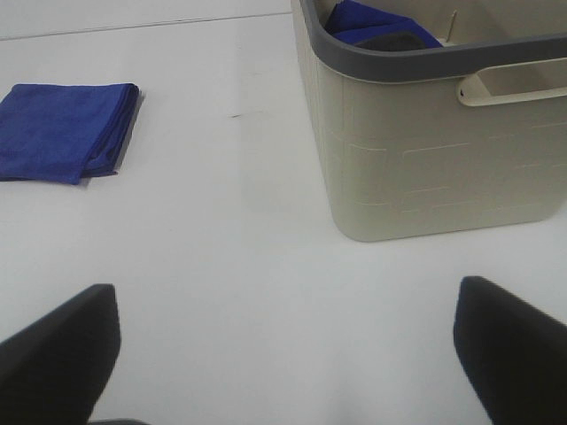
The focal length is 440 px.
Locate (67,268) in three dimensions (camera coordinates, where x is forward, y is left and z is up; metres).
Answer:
(0.429, 0.207, -0.069)

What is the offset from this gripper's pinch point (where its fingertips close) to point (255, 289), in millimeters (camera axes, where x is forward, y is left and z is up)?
(282, 26, -53)

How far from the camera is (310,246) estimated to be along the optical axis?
0.428 metres

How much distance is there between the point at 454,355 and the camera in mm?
356

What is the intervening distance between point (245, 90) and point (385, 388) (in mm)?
397

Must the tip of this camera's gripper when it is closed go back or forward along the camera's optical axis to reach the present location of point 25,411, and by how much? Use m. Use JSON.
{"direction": "back", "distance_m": 0.042}

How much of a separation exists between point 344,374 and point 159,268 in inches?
7.62

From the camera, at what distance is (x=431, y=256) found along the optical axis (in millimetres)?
414

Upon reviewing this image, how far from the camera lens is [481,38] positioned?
1.801 ft

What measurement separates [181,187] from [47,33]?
41.8cm

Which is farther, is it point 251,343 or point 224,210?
point 224,210

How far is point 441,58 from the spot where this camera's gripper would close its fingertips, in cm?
19.3

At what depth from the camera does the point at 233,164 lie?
1.651 ft

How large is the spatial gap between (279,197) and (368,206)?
4.78 inches

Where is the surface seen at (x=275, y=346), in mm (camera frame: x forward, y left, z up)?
(369, 6, -124)

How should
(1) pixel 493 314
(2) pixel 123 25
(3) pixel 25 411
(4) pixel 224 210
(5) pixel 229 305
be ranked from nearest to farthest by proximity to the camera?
(3) pixel 25 411, (1) pixel 493 314, (5) pixel 229 305, (4) pixel 224 210, (2) pixel 123 25

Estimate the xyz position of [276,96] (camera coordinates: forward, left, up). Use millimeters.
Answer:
(573, 9, 130)

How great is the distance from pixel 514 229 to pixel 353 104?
0.240m

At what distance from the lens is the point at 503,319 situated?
9.8cm

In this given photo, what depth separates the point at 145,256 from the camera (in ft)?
1.419

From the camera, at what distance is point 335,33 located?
1.899ft

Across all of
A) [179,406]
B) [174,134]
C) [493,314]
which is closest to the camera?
[493,314]

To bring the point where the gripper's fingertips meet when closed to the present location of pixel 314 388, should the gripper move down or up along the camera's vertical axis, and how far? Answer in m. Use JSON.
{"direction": "down", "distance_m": 0.117}

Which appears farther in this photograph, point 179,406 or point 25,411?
point 179,406

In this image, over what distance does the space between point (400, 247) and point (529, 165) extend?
0.132 meters

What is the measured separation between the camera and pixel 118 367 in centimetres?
36.6

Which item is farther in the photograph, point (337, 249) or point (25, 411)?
point (337, 249)
